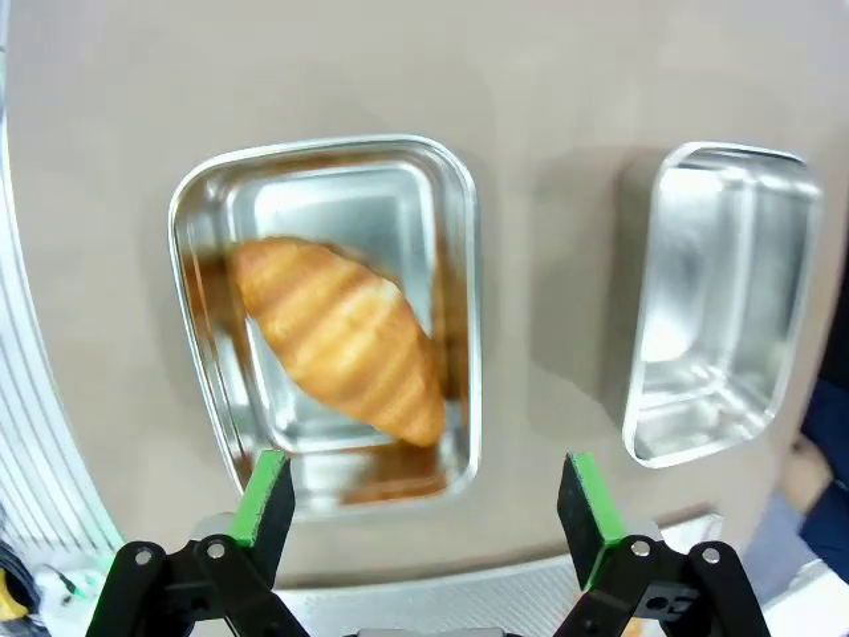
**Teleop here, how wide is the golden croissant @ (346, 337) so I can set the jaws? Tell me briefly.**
My estimate is 6.7 cm.

